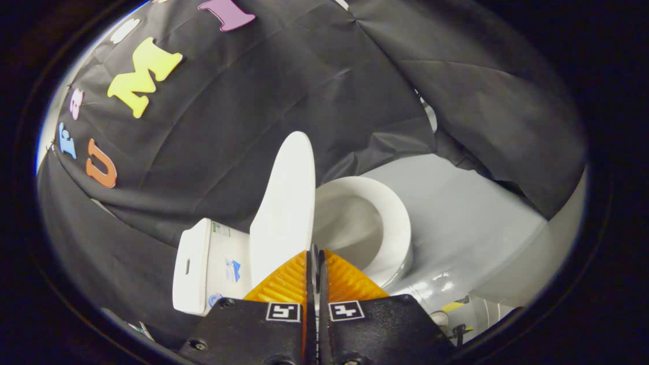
[request] Which one is deeper in the image, point (204,269) or point (174,234)? Reply in plain English.
[reply] That would be point (174,234).
[request] Looking at this photo, what's the depth of point (233,176)? Roughly is fine. Reply in plain English.
[reply] The depth is 0.95 m.
[request] Is point (456,231) further back in the scene than point (335,153)?
[reply] No.
[request] In this picture, how far from the camera is point (263,149)? Roughly is fine. Reply in plain English.
[reply] Around 0.92 m.
[request] How long would a straight line from point (350,119) to point (456,231) be? Roughly is fine. Reply in plain English.
[reply] Somewhere around 0.80 m.
[request] Based on this photo, what's the distance between point (174,234) and point (263,149)? Roughly is fine. Reply in plain English.
[reply] 0.99 m
